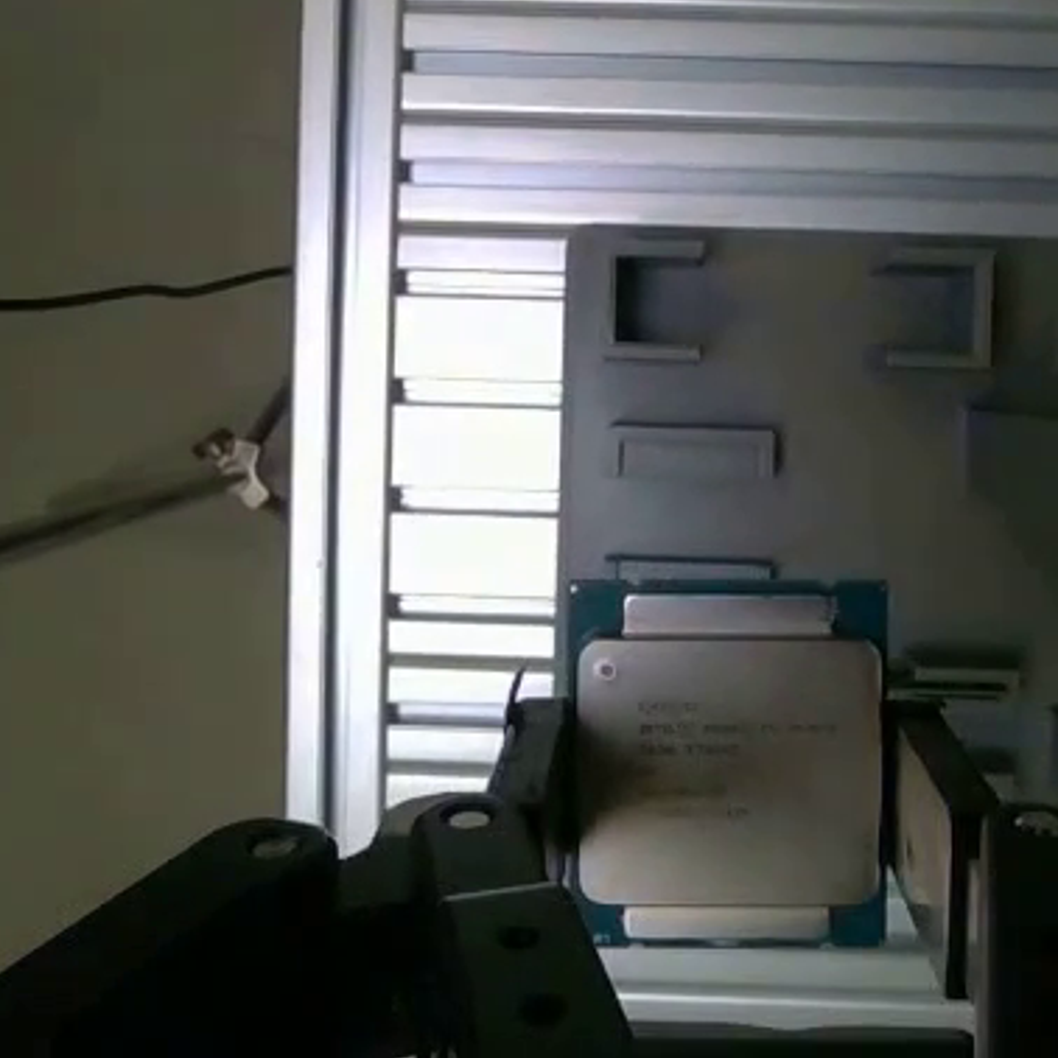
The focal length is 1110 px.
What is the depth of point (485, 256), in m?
0.400
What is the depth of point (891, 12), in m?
0.395
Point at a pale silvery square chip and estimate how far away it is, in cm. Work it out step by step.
Position in the image: (729, 754)
Edges: (729, 639), (729, 905)
Size in pixels = 905 - 639 = 266 px
True size ~ 3.8 cm
Distance = focal length * true size / size in pixels = 1110 * 3.8 / 266 = 15.9 cm
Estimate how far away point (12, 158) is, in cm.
120.6
